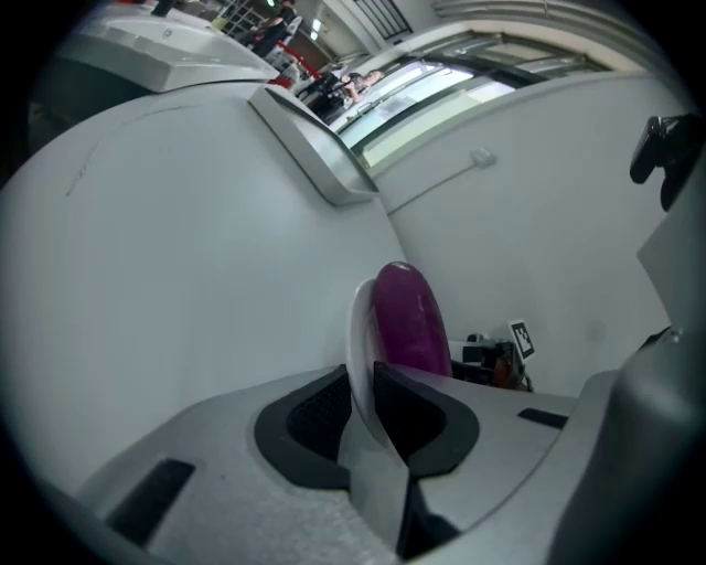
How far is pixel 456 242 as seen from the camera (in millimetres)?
508

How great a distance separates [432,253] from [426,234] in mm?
76

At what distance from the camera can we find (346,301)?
173mm

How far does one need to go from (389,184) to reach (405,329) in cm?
73.4

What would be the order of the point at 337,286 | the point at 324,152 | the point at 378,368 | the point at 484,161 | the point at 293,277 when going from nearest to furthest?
the point at 378,368 → the point at 293,277 → the point at 337,286 → the point at 324,152 → the point at 484,161

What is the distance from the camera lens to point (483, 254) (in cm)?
45.5

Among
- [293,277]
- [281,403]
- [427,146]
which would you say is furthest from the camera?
[427,146]

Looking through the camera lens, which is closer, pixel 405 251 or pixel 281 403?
pixel 281 403

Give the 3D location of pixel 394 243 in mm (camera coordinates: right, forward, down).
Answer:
(108, 450, -104)

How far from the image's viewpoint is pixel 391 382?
0.079 m

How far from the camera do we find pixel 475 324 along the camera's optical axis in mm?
446

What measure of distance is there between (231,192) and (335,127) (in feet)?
7.441

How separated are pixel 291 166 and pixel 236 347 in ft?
0.752

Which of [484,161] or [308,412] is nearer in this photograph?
[308,412]

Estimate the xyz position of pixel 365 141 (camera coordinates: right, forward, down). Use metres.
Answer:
(0.088, 1.214, -1.223)

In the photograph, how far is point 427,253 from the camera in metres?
0.561

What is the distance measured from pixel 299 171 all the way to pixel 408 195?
21.52 inches

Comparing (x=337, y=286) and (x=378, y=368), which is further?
(x=337, y=286)

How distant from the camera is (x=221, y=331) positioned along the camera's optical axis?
7.2 centimetres

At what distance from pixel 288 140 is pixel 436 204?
549 mm

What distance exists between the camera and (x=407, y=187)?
62.6 cm

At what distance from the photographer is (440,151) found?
1.814 ft

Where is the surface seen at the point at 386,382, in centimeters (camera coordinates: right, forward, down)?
(1.7, 8.2, 5.6)
